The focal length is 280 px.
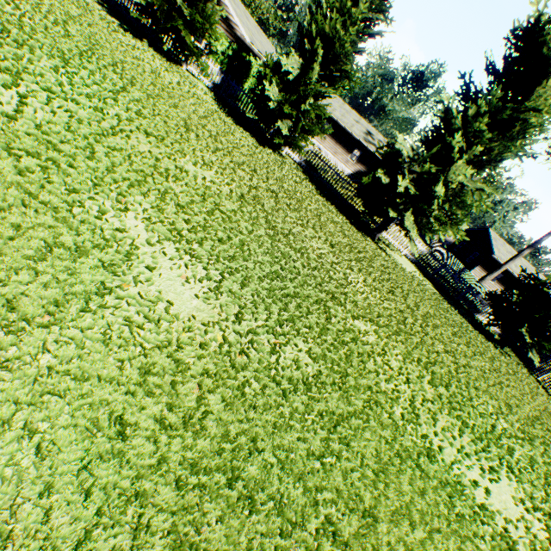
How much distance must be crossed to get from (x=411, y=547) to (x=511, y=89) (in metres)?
15.8

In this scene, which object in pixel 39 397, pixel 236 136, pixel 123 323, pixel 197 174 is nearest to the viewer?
pixel 39 397

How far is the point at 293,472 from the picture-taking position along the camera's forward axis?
8.59 feet

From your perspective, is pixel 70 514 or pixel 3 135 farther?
pixel 3 135

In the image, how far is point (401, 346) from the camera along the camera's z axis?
259 inches

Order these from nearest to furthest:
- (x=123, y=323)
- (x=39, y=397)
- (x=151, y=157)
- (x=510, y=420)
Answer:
1. (x=39, y=397)
2. (x=123, y=323)
3. (x=151, y=157)
4. (x=510, y=420)

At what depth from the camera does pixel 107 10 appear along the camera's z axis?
13.9m

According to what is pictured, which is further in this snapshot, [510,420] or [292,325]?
[510,420]

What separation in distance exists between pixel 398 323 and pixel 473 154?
9.57 m

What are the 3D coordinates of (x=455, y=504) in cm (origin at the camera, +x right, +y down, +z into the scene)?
(242, 308, 371)

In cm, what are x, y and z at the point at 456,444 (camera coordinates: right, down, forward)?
(329, 307, 500)

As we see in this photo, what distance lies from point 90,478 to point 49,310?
1360mm

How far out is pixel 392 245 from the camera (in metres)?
17.5

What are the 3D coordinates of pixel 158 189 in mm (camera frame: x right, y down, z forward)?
(-2018, -1482, 4766)

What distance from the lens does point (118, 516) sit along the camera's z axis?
1.71 metres

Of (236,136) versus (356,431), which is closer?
(356,431)

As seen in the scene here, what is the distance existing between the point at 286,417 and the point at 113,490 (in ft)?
5.45

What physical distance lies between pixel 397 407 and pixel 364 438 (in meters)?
1.38

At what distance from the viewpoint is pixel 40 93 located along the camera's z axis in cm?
467

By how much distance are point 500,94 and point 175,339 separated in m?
13.9

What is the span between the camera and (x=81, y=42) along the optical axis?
7711 mm

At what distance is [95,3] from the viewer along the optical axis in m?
12.9

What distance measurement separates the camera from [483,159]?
11883 mm
